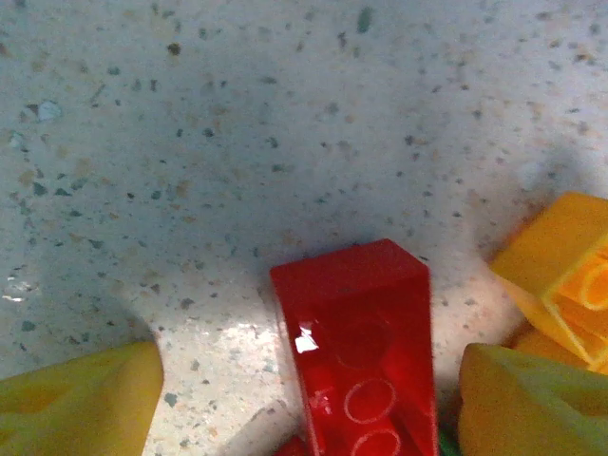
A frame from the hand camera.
The distance from the fingertips to the glossy red plastic brick at (356, 352) is 0.02 m.
From the end effector fingertips to the orange-yellow plastic brick at (565, 267) it is 0.07 m.
